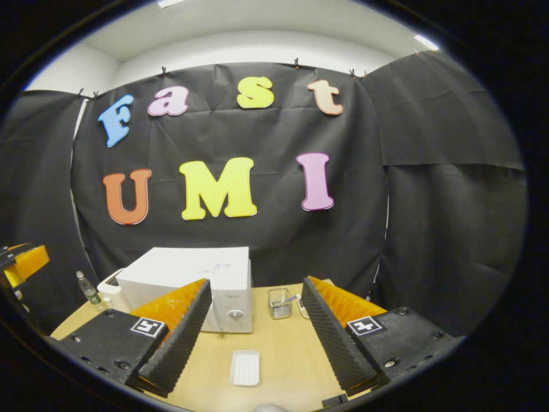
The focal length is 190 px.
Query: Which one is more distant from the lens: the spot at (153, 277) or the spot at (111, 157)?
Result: the spot at (111, 157)
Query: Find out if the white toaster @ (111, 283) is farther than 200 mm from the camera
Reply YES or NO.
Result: YES
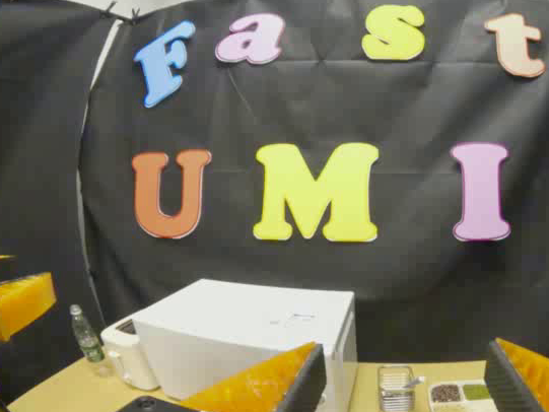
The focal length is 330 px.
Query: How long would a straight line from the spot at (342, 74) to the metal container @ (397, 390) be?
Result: 975 mm
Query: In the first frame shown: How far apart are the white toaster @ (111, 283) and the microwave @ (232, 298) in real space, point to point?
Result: 519 mm
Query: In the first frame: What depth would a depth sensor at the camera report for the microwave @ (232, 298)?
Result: 407 mm
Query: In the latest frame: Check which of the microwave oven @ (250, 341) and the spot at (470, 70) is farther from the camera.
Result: the spot at (470, 70)
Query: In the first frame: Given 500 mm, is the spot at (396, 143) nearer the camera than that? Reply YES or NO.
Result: NO
